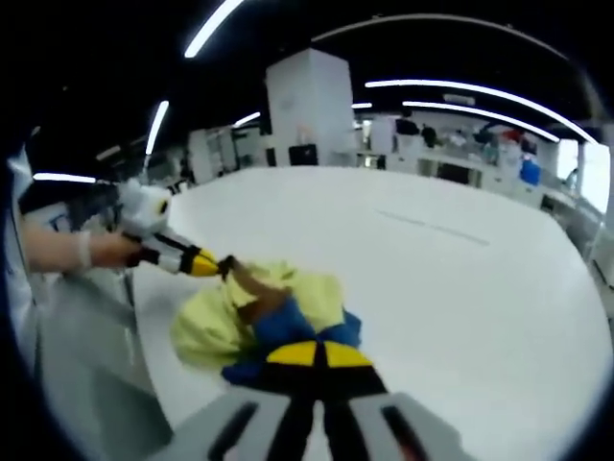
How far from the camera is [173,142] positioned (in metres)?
3.974

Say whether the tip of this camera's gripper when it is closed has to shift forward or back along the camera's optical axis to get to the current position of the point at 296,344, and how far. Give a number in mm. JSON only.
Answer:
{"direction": "back", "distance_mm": 19}

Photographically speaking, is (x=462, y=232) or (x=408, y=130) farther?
(x=408, y=130)

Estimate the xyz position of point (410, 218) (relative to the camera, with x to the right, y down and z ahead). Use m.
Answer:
(0.236, -0.077, 0.464)

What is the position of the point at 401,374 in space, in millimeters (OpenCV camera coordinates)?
(85, 125, 161)

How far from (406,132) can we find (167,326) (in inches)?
180.77

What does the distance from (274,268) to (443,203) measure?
0.587 meters

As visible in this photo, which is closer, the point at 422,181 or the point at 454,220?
the point at 454,220

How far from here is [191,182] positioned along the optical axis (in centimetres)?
467.3

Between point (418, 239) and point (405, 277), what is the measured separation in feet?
0.440

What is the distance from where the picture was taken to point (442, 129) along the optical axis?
14.236ft

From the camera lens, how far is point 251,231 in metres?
0.481

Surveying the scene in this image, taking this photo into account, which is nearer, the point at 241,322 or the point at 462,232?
the point at 241,322

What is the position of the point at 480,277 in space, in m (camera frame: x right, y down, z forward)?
(0.276, 0.047, 0.255)

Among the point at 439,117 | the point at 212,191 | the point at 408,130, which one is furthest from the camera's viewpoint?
the point at 439,117

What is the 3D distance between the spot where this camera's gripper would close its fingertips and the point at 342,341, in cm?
4.5

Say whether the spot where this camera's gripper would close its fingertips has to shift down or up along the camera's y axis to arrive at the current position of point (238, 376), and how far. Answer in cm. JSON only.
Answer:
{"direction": "down", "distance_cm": 6.0}

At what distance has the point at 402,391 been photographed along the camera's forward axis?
0.144 metres

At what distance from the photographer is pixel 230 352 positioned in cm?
17.5

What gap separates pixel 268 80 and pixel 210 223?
11.281ft

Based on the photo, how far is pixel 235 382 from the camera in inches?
5.80

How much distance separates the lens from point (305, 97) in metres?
2.345

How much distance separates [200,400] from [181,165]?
6.153 m

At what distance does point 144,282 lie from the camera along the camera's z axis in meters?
0.328

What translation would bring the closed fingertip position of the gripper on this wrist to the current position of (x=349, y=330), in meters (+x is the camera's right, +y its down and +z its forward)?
(0.021, 0.023, 0.053)

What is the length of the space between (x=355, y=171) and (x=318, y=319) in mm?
1042

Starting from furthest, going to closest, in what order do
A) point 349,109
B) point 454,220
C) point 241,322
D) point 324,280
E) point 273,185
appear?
point 349,109 → point 273,185 → point 454,220 → point 324,280 → point 241,322
